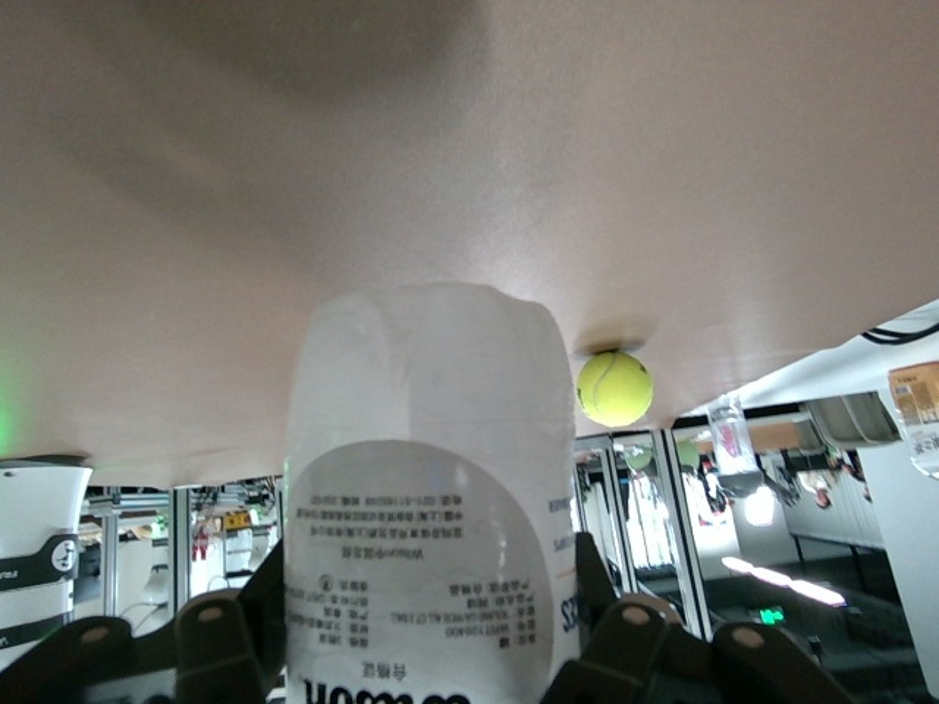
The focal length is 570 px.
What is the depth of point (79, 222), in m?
0.20
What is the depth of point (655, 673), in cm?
9.8
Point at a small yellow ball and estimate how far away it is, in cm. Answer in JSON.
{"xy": [615, 389], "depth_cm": 49.0}
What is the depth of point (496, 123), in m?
0.18
